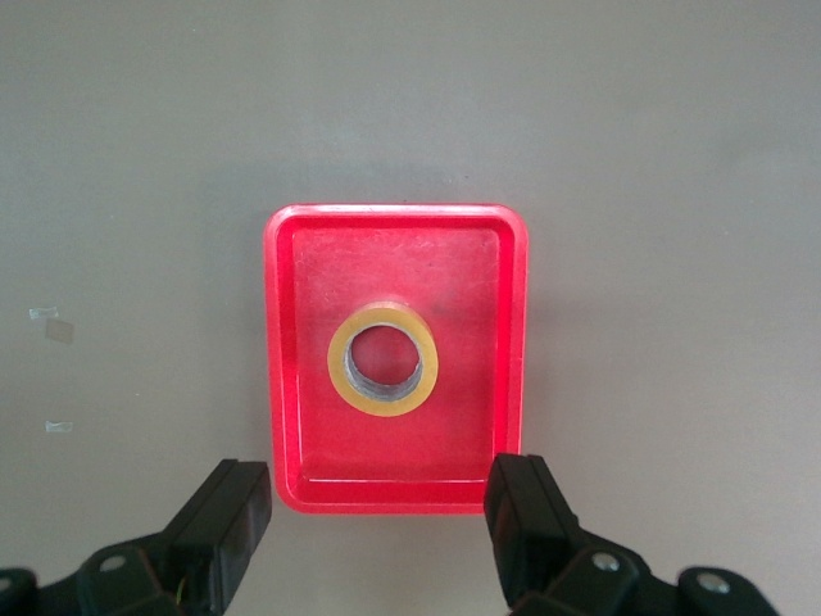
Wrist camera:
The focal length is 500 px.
In the real scene, the tape at x=375, y=398 and the red tray at x=445, y=266 are separated by 15.6 centimetres, point to point.
In reality, the red tray is 26.2 centimetres wide.
The span of the tape at x=375, y=398 from edge to edge is 11.0 centimetres.
